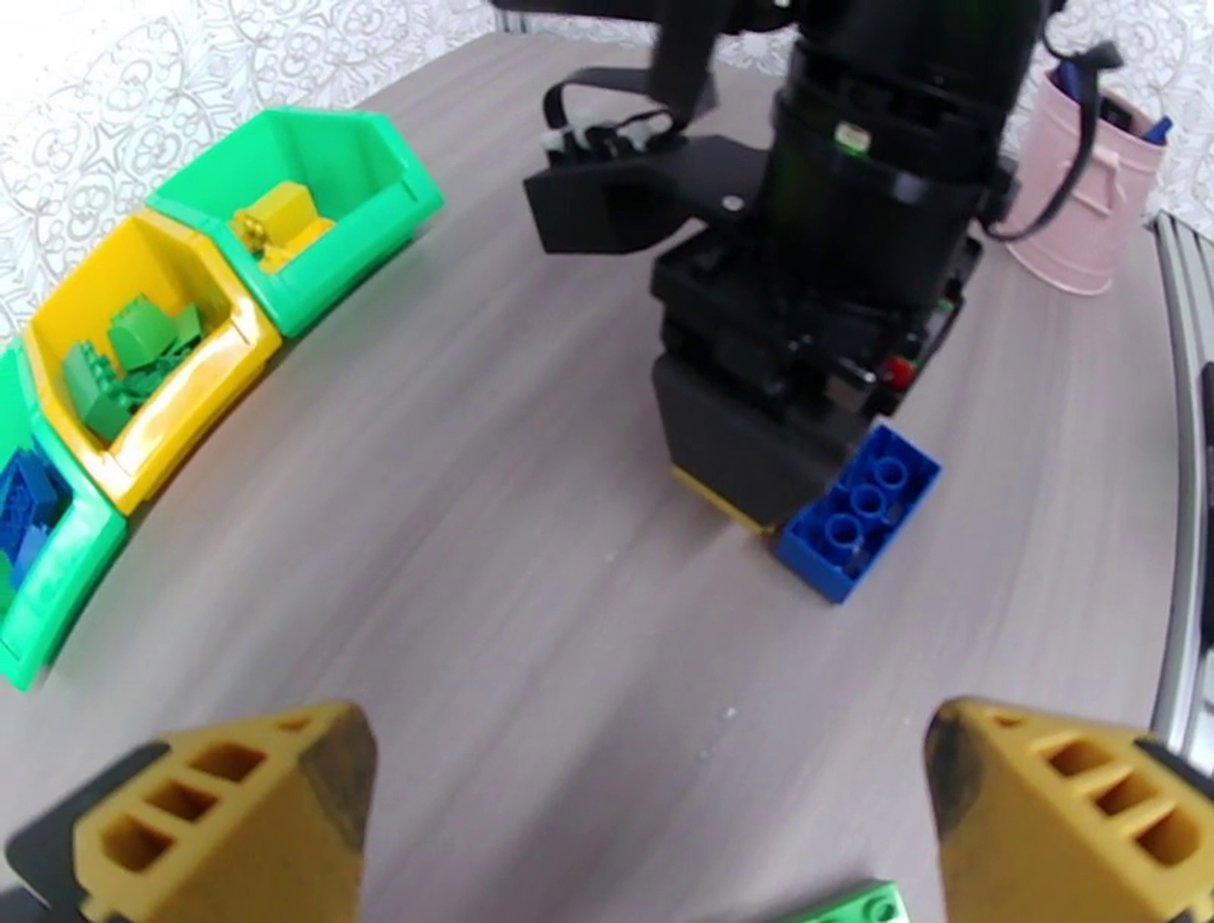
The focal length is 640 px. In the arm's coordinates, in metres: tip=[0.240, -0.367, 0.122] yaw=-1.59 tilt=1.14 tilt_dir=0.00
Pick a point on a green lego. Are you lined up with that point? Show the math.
Green lego: at (879, 902)
Where the gripper would land if it went straight down: (653, 804)
Gap right in the image ≈ 0.067 m
Gap up in the image ≈ -0.042 m
Image right, in the arm's axes = (cos(yaw), sin(yaw)) = (cos(-1.59), sin(-1.59)) = (-0.019, -1.000)
Image up, in the arm's axes = (-sin(yaw), cos(yaw)) = (1.000, -0.019)
Move = gap right × image right + gap up × image up = 0.067 × (-0.019, -1.000) + (-0.042) × (1.000, -0.019) = (-0.043, -0.066) m
Target = tip + move = (0.240, -0.367) + (-0.043, -0.066) = (0.197, -0.433) m
Distance to move = √((-0.043)² + (-0.066)²) = 0.079 m
Lined up (within 0.02 m)? 0.079 ≥ 0.02, so no
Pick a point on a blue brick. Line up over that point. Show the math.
Blue brick: at (832, 542)
Where the gripper would land if it went straight down: (653, 804)
Gap right in the image ≈ 0.063 m
Gap up in the image ≈ 0.082 m
Image right, in the arm's axes = (cos(yaw), sin(yaw)) = (cos(-1.59), sin(-1.59)) = (-0.019, -1.000)
Image up, in the arm's axes = (-sin(yaw), cos(yaw)) = (1.000, -0.019)
Move = gap right × image right + gap up × image up = 0.063 × (-0.019, -1.000) + 0.082 × (1.000, -0.019) = (0.081, -0.065) m
Target = tip + move = (0.240, -0.367) + (0.081, -0.065) = (0.321, -0.432) m
Distance to move = √(0.081² + (-0.065)²) = 0.104 m
Lined up before the move (within 0.02 m)? 0.104 ≥ 0.02, so no
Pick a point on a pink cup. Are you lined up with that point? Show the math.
Pink cup: at (1076, 251)
Where the gripper would land if it went straight down: (653, 804)
Gap right in the image ≈ 0.256 m
Gap up in the image ≈ 0.244 m
Image right, in the arm's axes = (cos(yaw), sin(yaw)) = (cos(-1.59), sin(-1.59)) = (-0.019, -1.000)
Image up, in the arm's axes = (-sin(yaw), cos(yaw)) = (1.000, -0.019)
Move = gap right × image right + gap up × image up = 0.256 × (-0.019, -1.000) + 0.244 × (1.000, -0.019) = (0.239, -0.261) m
Target = tip + move = (0.240, -0.367) + (0.239, -0.261) = (0.479, -0.628) m
Distance to move = √(0.239² + (-0.261)²) = 0.354 m
Lined up (within 0.02 m)? 0.354 ≥ 0.02, so no
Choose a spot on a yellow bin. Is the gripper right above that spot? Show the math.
Yellow bin: at (137, 459)
Where the gripper would land if it went straight down: (653, 804)
Gap right in the image ≈ -0.233 m
Gap up in the image ≈ 0.112 m
Image right, in the arm's axes = (cos(yaw), sin(yaw)) = (cos(-1.59), sin(-1.59)) = (-0.019, -1.000)
Image up, in the arm's axes = (-sin(yaw), cos(yaw)) = (1.000, -0.019)
Move = gap right × image right + gap up × image up = -0.233 × (-0.019, -1.000) + 0.112 × (1.000, -0.019) = (0.116, 0.231) m
Target = tip + move = (0.240, -0.367) + (0.116, 0.231) = (0.356, -0.136) m
Distance to move = √(0.116² + 0.231²) = 0.258 m
Lined up (within 0.02 m)? 0.258 ≥ 0.02, so no
